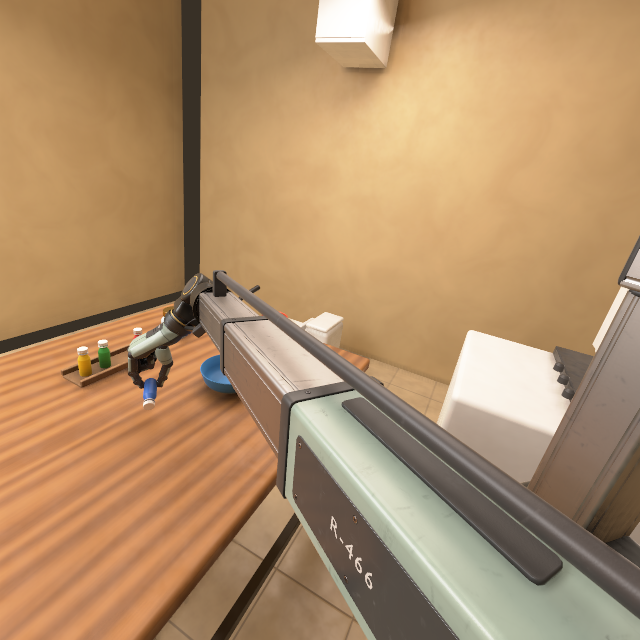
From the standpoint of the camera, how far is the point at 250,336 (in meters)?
0.42

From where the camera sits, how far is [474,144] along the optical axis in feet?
6.89

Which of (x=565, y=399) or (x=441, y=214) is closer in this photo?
(x=565, y=399)

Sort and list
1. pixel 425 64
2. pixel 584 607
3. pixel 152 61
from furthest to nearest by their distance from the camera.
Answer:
pixel 152 61 > pixel 425 64 > pixel 584 607

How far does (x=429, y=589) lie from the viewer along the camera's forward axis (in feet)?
0.49

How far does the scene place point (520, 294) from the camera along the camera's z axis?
2.22 meters

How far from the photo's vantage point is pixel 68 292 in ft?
8.61

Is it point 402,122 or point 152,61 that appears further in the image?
point 152,61

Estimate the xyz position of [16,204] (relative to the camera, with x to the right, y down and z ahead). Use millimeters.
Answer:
(-1926, -733, 2186)

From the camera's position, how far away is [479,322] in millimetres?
2385

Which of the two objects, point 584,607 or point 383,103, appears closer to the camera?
point 584,607

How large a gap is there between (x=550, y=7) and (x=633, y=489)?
247.1 cm

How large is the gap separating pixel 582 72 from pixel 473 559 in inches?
99.30

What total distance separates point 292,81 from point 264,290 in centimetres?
161.5

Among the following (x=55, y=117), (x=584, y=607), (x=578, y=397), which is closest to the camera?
(x=584, y=607)

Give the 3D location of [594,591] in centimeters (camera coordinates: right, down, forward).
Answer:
(11.6, 11.4, 14.5)

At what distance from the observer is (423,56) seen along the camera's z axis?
2.08 meters

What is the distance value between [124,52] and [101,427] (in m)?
2.95

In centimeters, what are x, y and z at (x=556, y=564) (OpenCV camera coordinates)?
(10.5, 10.8, 15.2)

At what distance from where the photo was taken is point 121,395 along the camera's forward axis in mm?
817

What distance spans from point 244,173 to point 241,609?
9.236 ft

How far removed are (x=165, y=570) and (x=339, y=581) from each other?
402mm

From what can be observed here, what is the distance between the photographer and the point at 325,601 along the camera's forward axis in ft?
3.85
